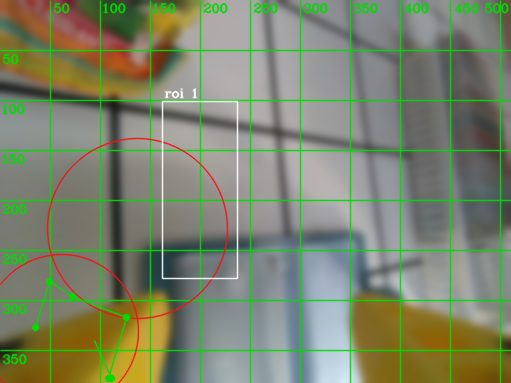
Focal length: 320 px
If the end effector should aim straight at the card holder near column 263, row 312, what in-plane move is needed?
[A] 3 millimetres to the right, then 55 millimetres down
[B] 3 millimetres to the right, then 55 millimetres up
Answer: [A]
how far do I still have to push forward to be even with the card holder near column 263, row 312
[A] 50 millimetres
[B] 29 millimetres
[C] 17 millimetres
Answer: [A]
